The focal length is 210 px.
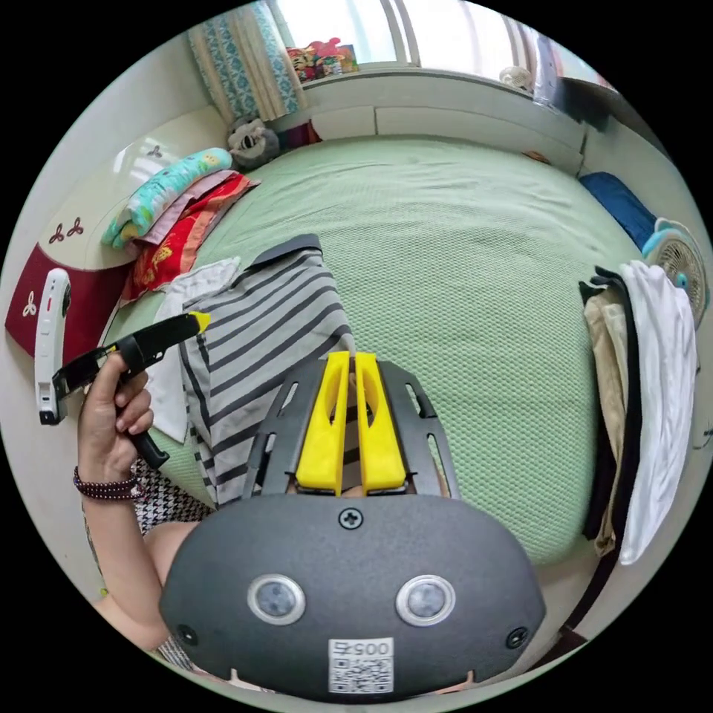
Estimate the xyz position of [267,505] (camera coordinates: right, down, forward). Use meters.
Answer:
(-0.025, 0.040, 0.045)

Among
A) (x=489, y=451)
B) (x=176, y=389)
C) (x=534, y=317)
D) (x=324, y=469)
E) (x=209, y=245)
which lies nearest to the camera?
(x=324, y=469)

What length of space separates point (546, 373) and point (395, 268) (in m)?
0.260

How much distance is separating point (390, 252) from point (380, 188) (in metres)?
0.276

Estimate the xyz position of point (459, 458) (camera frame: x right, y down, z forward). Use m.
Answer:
(0.108, 0.106, 0.195)

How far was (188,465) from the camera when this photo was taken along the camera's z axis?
246 millimetres

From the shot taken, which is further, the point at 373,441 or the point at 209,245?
the point at 209,245

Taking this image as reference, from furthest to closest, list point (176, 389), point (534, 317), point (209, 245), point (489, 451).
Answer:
point (209, 245) → point (176, 389) → point (534, 317) → point (489, 451)

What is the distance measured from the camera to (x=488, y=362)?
0.739 ft

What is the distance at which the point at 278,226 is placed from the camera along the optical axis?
406 millimetres

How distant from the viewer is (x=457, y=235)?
30.4 cm

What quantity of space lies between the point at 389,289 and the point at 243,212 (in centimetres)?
61.4

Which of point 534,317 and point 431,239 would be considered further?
point 431,239

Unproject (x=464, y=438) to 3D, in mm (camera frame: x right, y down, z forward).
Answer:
(116, 86, 203)

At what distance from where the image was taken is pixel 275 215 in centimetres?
44.1

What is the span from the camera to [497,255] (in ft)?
0.927

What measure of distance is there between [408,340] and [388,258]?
146 millimetres

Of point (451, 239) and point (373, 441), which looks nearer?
point (373, 441)

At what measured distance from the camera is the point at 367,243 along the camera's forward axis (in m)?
0.325

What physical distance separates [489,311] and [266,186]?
2.928 ft

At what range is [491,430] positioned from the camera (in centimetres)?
20.0

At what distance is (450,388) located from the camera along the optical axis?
0.225 m

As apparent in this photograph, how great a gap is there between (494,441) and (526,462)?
50 millimetres
